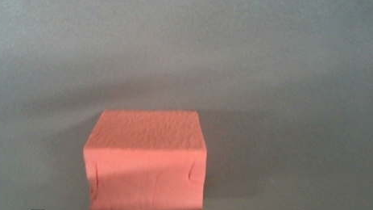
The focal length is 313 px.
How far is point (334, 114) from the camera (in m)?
0.194
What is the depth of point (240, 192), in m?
0.213
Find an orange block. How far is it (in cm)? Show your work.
Position in the image: (146, 174)
Edge pixels: (88, 184), (204, 184)
Size in the image = 204 - 88 = 116 px
Real size ≈ 5.3 cm
Depth = focal length × real size / size in the image = 313 × 5.3 / 116 = 14.3 cm
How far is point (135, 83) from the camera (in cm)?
19.1
